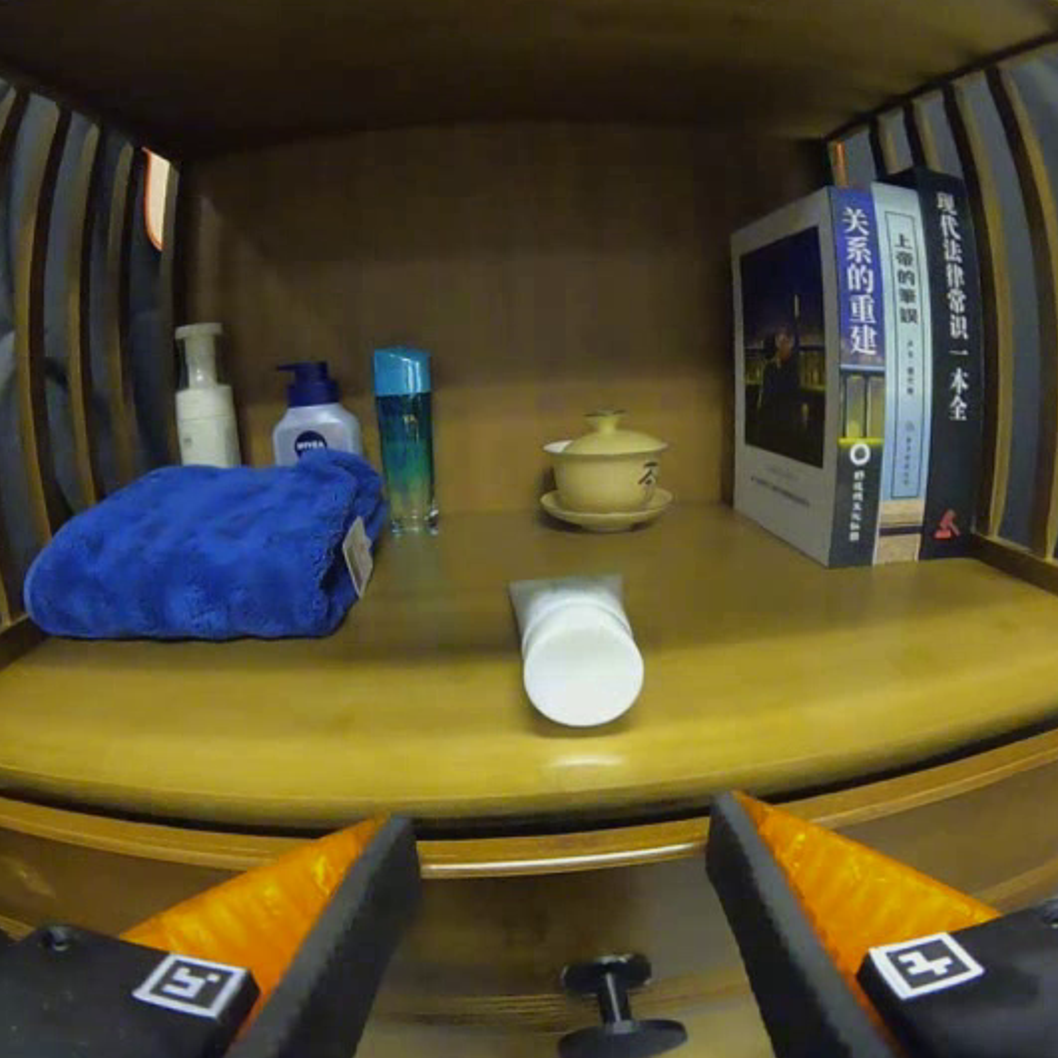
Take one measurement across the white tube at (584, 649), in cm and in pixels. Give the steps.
Actual size ≈ 3.8 cm
Edges: (520, 660), (636, 642)
Size in pixels = √((636 - 520)² + (660 - 642)²) = 117 px
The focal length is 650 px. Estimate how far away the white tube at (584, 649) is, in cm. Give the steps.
Depth = focal length × actual size / size in pixels = 650 × 3.8 / 117 = 21.1 cm
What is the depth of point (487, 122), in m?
0.401
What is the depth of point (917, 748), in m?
0.181
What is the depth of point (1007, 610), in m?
0.261
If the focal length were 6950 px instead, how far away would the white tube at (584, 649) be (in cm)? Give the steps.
Depth = focal length × actual size / size in pixels = 6950 × 3.8 / 117 = 225.7 cm
